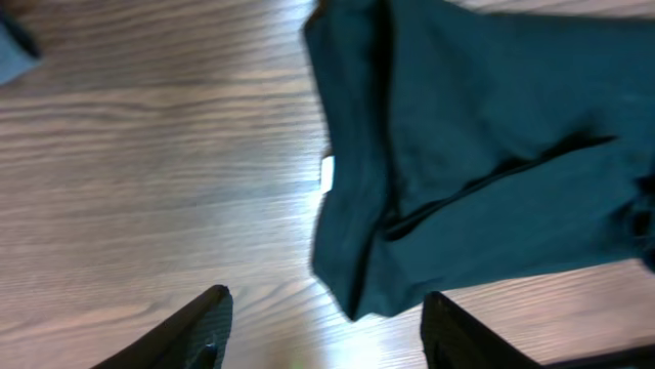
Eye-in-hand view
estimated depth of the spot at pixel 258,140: 0.201 m
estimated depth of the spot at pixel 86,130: 0.183 m
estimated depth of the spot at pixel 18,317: 0.245 m
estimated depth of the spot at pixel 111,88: 0.174 m
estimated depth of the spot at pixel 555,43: 0.189 m
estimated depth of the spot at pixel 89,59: 0.166 m
